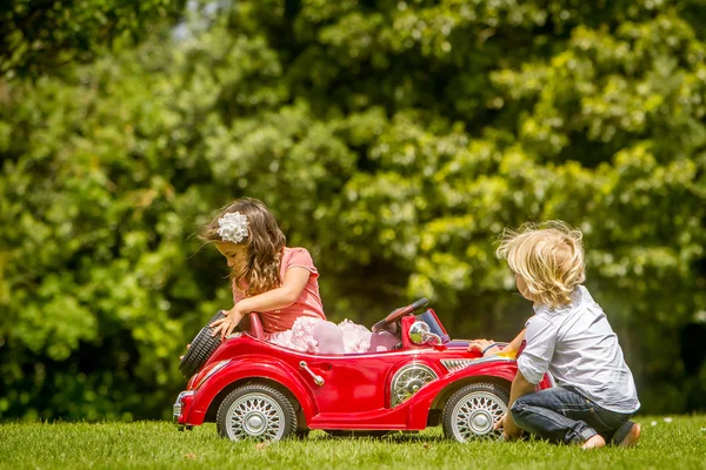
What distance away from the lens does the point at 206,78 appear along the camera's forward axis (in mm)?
29094

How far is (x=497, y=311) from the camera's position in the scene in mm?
29609

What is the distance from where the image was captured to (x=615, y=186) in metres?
24.6

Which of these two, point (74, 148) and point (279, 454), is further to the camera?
point (74, 148)

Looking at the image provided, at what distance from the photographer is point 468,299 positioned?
28.9 metres

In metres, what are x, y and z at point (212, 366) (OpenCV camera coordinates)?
(-0.78, 0.73, 11.20)

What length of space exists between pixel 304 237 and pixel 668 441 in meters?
16.4

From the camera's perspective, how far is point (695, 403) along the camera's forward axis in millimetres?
34469

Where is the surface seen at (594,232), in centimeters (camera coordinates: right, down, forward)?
(301, -4, 2505)

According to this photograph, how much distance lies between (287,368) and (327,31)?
1677 centimetres

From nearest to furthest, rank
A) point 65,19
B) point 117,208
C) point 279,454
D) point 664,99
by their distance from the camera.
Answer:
point 279,454, point 65,19, point 664,99, point 117,208

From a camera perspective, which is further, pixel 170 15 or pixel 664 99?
pixel 170 15

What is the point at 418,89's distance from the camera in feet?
92.6

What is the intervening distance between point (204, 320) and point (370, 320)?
8.13 ft

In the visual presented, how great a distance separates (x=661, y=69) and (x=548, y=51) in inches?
115

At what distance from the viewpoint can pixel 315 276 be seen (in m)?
12.2

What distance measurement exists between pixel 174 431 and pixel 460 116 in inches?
627

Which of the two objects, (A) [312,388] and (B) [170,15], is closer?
(A) [312,388]

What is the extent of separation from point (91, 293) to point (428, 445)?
20403 millimetres

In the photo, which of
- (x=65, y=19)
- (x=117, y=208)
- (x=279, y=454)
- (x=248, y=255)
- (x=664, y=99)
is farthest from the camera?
(x=117, y=208)

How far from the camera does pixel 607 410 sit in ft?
34.1

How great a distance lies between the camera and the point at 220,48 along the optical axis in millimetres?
29469

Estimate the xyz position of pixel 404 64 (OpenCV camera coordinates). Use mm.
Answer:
(723, -2417, 28422)
